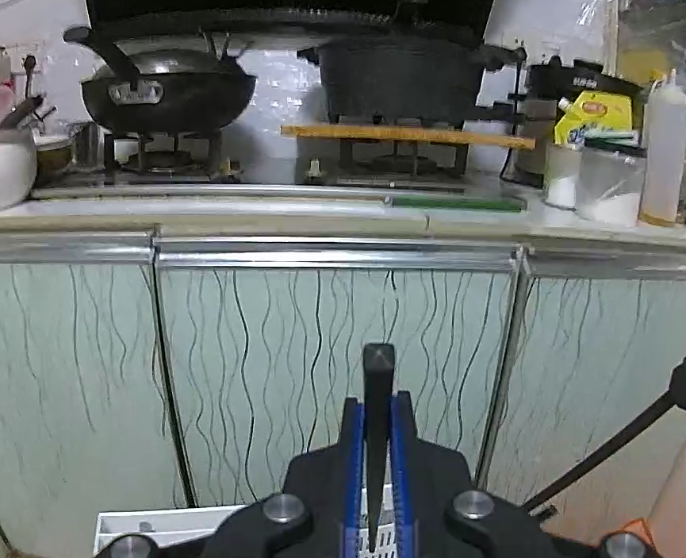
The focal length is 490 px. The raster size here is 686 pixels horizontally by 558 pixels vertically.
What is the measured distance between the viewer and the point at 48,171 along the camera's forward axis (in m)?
0.717

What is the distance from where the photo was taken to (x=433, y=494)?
8.2cm

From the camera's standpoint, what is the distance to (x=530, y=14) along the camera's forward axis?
992 millimetres

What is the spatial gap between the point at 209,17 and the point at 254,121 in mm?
267

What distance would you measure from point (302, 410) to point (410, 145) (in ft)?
1.643

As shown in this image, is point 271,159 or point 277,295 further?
point 271,159

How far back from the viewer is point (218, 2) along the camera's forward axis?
904mm

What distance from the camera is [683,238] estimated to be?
58.7cm

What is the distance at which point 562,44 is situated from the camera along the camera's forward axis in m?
1.014

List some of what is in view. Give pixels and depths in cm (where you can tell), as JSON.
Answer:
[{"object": "black pot", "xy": [400, 75], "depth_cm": 71.6}, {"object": "wok", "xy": [166, 86], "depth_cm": 66.0}, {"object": "black chopstick", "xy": [376, 396]}]

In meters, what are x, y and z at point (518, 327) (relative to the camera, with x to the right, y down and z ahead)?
(0.224, 0.061, 0.596)

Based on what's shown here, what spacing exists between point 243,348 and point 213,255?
0.413 ft

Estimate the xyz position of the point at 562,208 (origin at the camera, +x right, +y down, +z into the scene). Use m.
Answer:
(0.339, -0.112, 0.698)

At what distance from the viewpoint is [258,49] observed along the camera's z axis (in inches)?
39.68

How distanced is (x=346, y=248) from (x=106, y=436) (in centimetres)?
45.0

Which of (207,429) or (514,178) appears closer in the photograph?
(207,429)

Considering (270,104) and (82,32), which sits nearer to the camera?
(82,32)

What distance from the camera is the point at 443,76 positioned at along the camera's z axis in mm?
722
